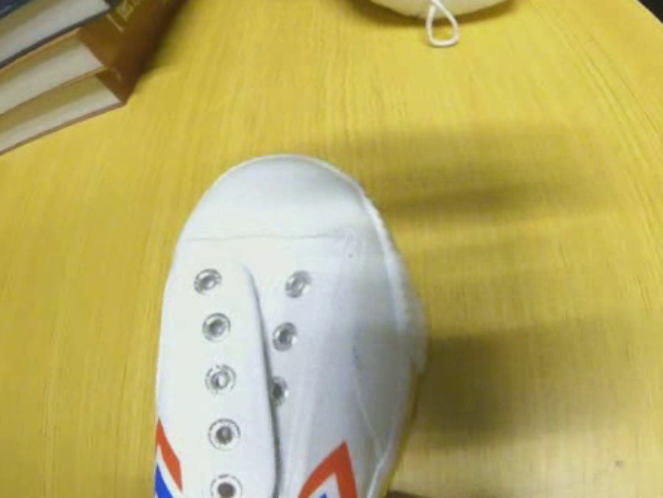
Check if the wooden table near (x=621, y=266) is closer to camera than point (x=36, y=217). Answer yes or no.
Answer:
yes
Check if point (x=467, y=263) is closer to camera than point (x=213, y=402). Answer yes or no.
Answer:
no
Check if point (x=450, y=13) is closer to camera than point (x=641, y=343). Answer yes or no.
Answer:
no
